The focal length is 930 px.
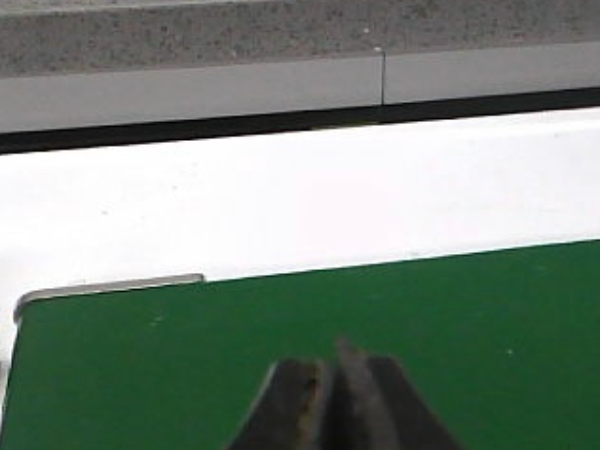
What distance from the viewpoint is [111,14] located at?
514mm

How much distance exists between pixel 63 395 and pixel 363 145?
0.271 meters

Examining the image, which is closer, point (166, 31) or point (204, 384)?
point (204, 384)

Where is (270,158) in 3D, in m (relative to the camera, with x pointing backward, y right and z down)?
(-0.564, -0.018, -0.040)

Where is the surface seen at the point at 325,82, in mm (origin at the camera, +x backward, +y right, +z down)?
(-566, 16, -87)

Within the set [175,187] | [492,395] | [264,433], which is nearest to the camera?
[264,433]

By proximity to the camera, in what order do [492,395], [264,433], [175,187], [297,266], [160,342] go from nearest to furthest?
[264,433] < [492,395] < [160,342] < [297,266] < [175,187]

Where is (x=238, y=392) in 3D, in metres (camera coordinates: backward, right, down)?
(-0.358, -0.023, 0.064)

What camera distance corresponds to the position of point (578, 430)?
335 millimetres

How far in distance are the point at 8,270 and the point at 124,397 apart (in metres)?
0.177

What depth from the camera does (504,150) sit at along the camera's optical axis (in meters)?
0.558

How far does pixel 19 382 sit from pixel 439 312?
168 mm

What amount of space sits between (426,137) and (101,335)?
0.267m

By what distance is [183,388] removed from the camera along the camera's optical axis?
1.180 feet

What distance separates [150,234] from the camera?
0.521m

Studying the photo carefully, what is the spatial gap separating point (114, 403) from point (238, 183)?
0.216 m

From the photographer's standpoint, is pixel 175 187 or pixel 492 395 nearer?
pixel 492 395

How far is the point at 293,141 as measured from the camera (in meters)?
0.576

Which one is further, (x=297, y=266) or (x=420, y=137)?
(x=420, y=137)

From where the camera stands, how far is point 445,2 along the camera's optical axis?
52.2 centimetres

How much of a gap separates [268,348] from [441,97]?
0.883 feet

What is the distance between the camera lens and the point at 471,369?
358 mm

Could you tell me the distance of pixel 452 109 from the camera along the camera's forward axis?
1.926 ft
